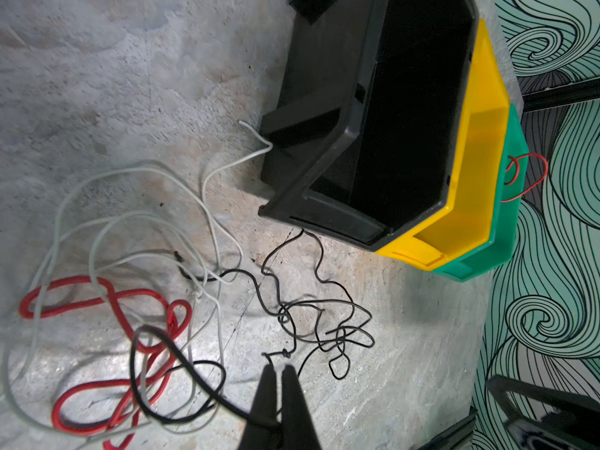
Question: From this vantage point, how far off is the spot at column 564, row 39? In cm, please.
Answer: Approximately 57.7 cm.

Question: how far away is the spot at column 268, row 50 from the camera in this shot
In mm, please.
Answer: Roughly 173 mm.

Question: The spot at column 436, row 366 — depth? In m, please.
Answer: 0.436 m.

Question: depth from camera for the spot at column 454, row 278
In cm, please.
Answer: Around 35.8 cm.

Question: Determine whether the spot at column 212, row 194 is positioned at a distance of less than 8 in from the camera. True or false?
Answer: True

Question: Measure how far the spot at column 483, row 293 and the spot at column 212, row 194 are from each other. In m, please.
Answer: Somewhere around 0.649 m.

